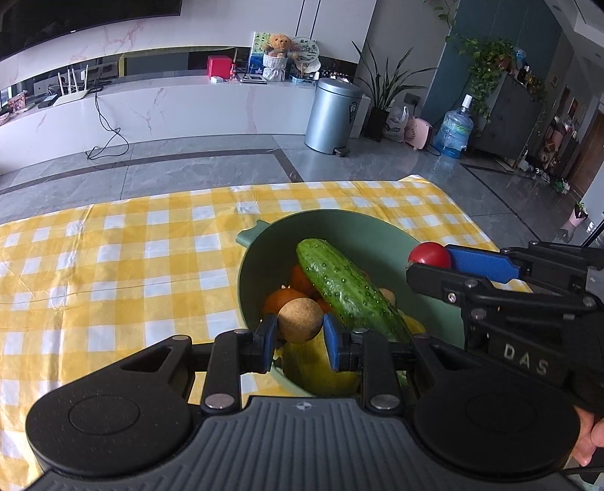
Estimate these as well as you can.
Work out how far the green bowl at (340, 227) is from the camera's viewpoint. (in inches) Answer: About 11.4 in.
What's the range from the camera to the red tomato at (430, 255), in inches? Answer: Around 6.2 in.
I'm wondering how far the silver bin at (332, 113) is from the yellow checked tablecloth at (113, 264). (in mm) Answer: Roughly 1363 mm.
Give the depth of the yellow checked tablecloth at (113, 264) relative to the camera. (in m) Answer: Close to 0.269 m.
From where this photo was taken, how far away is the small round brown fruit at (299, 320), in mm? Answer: 145 mm or so.
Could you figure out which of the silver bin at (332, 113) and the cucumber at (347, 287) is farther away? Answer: It would be the silver bin.
